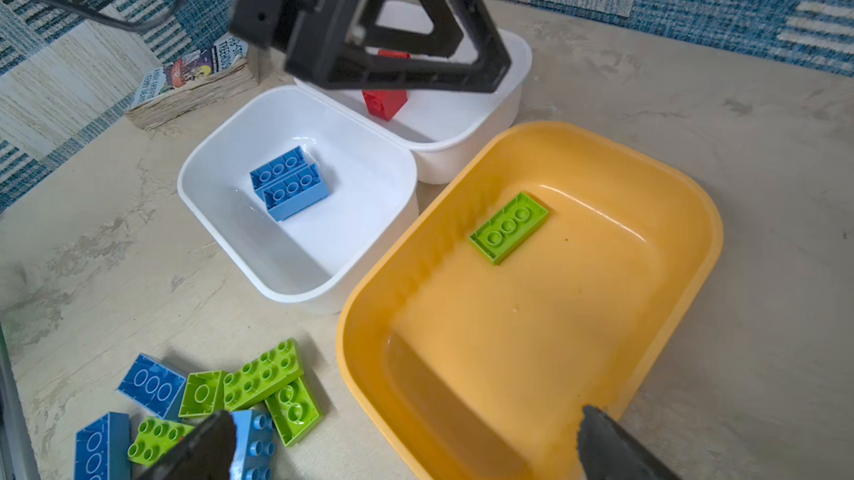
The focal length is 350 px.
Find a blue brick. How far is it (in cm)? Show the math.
Location: (103, 440)
Opposite edges: (75, 466), (129, 467)
Size in the image = sqrt((129 - 75)^2 + (467 - 466)^2) = 54 px
True size: about 4.2 cm
Distance from the camera = focal length * true size / size in the image = 350 * 4.2 / 54 = 27.2 cm
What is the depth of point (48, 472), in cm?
31.1
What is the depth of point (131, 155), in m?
0.520
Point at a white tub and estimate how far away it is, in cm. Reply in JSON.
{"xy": [305, 259], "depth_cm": 35.3}
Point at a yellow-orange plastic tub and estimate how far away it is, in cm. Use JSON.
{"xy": [480, 350], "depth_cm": 27.2}
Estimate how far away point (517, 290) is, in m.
0.287
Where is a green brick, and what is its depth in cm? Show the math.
Location: (501, 235)
Opposite edges: (481, 252), (537, 203)
Size in the image = sqrt((537 - 481)^2 + (252 - 203)^2) = 74 px
True size: about 6.5 cm
Distance from the camera = focal length * true size / size in the image = 350 * 6.5 / 74 = 30.7 cm
